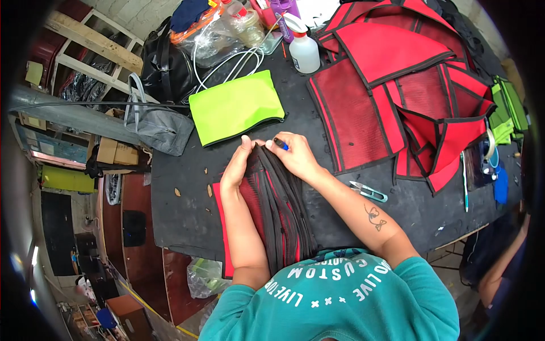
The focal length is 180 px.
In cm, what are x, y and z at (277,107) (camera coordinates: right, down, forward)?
(2.3, -16.8, 45.3)

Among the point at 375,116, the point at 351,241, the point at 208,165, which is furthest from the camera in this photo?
the point at 208,165

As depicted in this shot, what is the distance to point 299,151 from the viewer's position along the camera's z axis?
31.1 cm

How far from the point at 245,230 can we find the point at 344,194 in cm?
20.9

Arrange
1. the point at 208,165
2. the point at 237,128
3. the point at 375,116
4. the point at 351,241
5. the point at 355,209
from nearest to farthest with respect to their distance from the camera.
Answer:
the point at 355,209, the point at 375,116, the point at 351,241, the point at 237,128, the point at 208,165

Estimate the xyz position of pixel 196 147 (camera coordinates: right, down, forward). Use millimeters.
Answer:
(-243, -75, 545)

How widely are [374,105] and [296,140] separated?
210 millimetres

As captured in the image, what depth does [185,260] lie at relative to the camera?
886 mm

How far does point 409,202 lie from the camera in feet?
1.07

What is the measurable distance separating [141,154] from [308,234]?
113.5 centimetres

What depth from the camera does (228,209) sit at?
1.152ft

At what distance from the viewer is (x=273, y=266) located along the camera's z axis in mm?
337

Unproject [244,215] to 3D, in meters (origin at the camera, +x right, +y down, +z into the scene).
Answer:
(-0.051, 0.097, 0.358)

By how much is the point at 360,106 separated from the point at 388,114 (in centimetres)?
7.5

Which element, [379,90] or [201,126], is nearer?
[379,90]

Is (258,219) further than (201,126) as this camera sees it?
No

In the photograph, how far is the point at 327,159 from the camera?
0.41m

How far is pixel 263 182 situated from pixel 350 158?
218 millimetres

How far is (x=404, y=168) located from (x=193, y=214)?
0.63 metres

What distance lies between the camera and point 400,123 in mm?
283

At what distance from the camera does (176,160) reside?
1.854 feet

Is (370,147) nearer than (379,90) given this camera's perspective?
No

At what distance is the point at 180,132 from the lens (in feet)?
1.67
